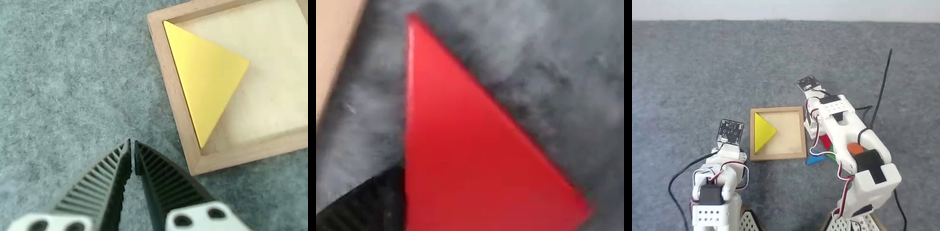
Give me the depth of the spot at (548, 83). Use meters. About 0.107 m.
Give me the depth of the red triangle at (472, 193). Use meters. About 0.109 m.
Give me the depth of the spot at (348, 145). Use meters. About 0.111 m.
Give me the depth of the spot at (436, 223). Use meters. About 0.112 m.
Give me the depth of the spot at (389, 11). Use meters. About 0.098 m.
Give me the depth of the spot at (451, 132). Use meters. About 0.102 m.
